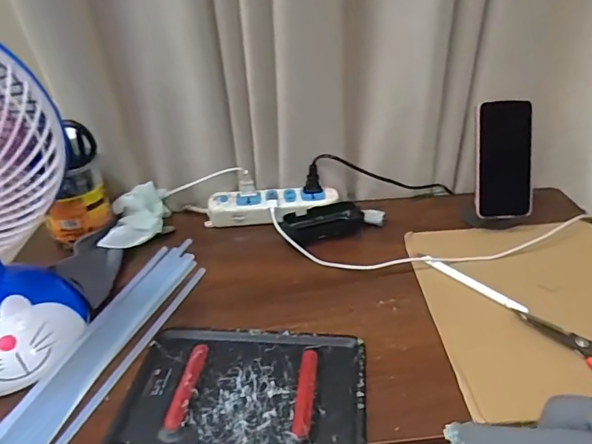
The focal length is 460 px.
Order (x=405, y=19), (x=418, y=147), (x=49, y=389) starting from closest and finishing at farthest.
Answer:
(x=49, y=389) → (x=405, y=19) → (x=418, y=147)

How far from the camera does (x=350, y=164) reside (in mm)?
667

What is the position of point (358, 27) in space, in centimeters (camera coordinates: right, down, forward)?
(7.9, -24.6, 57.0)

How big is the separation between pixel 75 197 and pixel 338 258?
1.139 ft

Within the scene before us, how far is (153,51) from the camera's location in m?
0.57

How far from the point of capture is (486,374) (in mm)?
418

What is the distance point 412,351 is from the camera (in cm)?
45.7

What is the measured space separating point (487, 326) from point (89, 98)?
0.56 m

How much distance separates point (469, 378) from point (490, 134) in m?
0.32

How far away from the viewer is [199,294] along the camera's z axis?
534 mm

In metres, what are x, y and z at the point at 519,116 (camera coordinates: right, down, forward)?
(0.291, -0.138, 0.577)

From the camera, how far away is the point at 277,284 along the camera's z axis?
1.785 feet

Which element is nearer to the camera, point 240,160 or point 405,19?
point 405,19

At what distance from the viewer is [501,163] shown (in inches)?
23.11

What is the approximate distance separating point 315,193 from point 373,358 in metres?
0.29

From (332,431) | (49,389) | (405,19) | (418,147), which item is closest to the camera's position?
(332,431)

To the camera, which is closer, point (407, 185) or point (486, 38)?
point (486, 38)

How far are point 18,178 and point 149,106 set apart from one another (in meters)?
0.28

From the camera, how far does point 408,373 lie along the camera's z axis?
435 mm

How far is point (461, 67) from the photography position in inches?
23.05

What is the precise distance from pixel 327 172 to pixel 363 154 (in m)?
0.06

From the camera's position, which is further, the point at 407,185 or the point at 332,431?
the point at 407,185

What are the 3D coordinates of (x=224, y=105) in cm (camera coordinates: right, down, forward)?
(-9.3, -15.4, 60.5)
